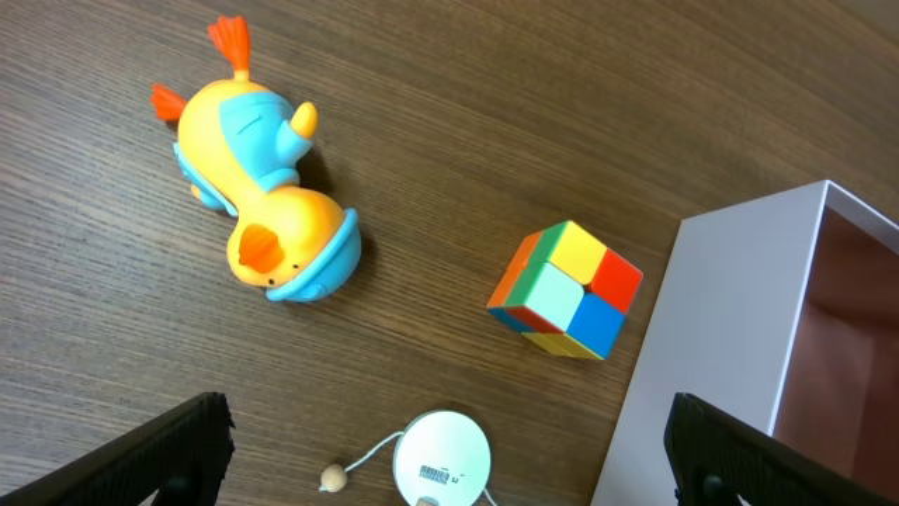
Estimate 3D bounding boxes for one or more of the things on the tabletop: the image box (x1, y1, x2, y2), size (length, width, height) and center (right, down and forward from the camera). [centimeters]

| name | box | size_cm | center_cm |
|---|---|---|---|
| yellow rubber duck | [152, 17, 361, 302] | [12.3, 5.7, 5.1] | [-8.6, -3.5, 20.9] |
| colorful puzzle cube | [487, 221, 642, 360] | [5.4, 5.4, 5.0] | [5.5, 2.2, 24.1] |

